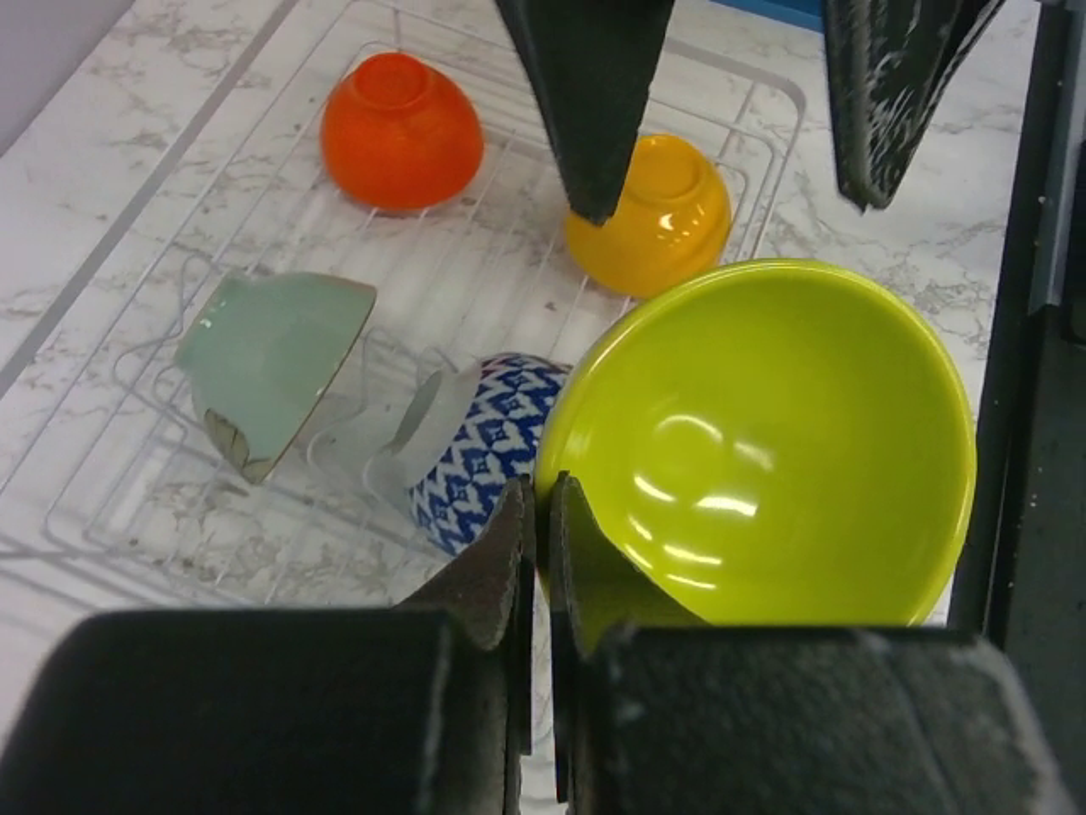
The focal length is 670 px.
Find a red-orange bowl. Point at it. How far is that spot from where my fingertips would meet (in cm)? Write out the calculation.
Where the fingertips would meet: at (545, 492), depth ≈ 14.9 cm
Red-orange bowl: at (401, 131), depth ≈ 41.0 cm
Ahead = object depth - fingertip depth = 41.0 - 14.9 = 26.1 cm
Right of the fingertips ≈ -9.2 cm
Down from the fingertips ≈ -19.1 cm
Total distance = √(ahead² + right² + down²) = √(26.1² + (-9.2)² + (-19.1)²) = 33.6 cm
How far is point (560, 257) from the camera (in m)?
0.468
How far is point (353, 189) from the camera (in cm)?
43.9
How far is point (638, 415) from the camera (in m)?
0.176
